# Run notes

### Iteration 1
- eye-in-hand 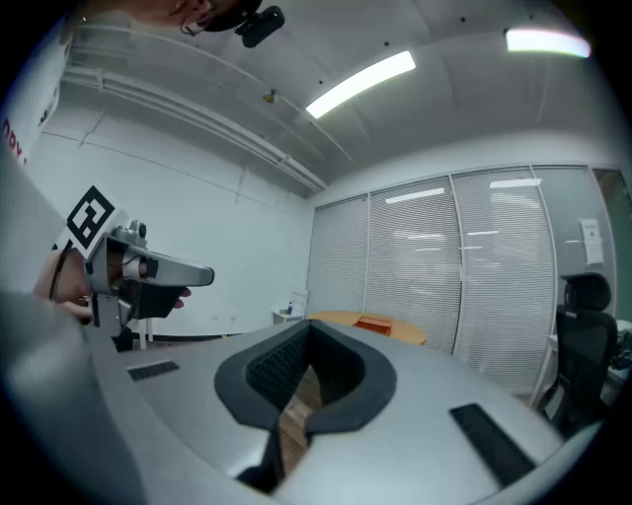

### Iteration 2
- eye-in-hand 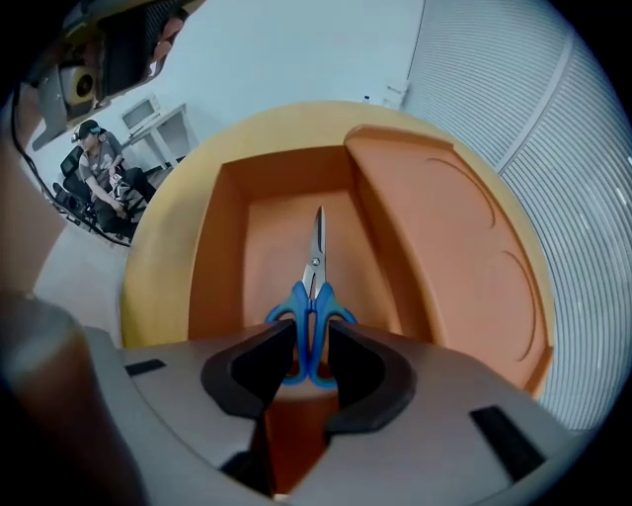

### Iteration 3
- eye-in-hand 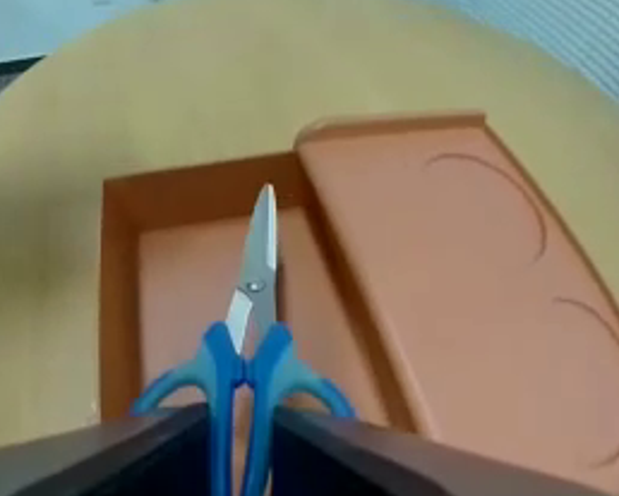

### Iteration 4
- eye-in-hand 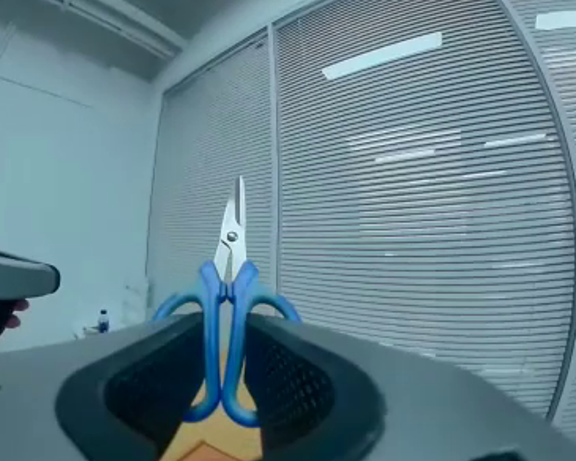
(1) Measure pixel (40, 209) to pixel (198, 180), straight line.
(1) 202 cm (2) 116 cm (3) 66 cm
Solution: (2) 116 cm
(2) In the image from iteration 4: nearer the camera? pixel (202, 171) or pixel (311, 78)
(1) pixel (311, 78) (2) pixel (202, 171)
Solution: (1) pixel (311, 78)
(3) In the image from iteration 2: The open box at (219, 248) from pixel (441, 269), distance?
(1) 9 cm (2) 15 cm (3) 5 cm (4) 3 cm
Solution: (2) 15 cm
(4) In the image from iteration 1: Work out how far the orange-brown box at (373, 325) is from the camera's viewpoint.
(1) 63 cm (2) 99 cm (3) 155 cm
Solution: (2) 99 cm
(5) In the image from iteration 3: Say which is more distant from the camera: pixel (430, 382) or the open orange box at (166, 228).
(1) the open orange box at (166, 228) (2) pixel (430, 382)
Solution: (1) the open orange box at (166, 228)
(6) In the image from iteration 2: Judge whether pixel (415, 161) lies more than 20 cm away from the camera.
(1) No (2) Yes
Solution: (1) No
